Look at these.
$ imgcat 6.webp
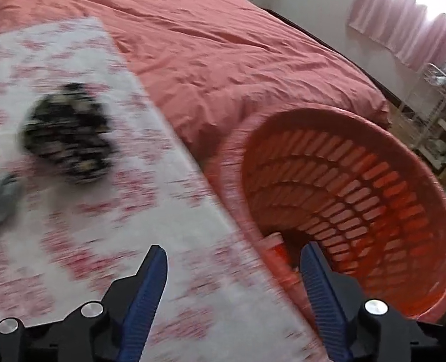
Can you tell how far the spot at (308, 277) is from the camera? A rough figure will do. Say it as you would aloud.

one hundred eight millimetres

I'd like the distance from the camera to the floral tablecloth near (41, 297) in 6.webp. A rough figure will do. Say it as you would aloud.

one hundred thirty-nine millimetres

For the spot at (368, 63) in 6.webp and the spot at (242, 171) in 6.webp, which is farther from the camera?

the spot at (368, 63) in 6.webp

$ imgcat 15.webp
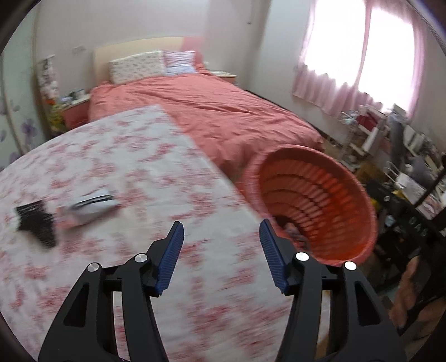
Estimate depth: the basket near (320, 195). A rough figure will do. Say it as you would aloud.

three hundred eighty-seven millimetres

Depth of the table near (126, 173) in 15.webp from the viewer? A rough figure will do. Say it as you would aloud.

two hundred thirty millimetres

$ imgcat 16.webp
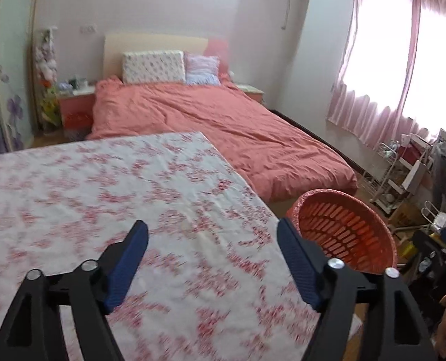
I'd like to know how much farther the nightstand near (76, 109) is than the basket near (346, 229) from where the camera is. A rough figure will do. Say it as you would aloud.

one thousand one hundred thirty-seven millimetres

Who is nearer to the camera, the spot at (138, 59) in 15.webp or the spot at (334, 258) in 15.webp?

the spot at (334, 258) in 15.webp

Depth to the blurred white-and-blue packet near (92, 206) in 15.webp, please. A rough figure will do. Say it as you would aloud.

one hundred sixty-one millimetres

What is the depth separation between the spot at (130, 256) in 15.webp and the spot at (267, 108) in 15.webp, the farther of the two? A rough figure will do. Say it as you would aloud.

one thousand fifty-nine millimetres

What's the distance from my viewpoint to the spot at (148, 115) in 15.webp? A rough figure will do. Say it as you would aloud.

three hundred seventy-two millimetres

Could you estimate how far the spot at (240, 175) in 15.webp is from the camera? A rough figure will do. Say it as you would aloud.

seven hundred seventy-nine millimetres

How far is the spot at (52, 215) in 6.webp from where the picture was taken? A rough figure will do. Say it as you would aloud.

one hundred seventy-five millimetres

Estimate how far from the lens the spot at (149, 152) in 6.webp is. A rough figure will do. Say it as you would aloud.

two hundred thirty-one millimetres

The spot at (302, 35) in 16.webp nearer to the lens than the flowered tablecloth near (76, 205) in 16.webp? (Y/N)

N

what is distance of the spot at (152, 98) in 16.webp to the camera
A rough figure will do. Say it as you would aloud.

one thousand five hundred eighty-seven millimetres

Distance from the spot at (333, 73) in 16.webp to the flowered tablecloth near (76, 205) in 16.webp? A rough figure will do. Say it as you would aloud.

three thousand eight millimetres

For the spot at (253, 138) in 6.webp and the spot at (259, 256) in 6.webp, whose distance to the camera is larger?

the spot at (253, 138) in 6.webp

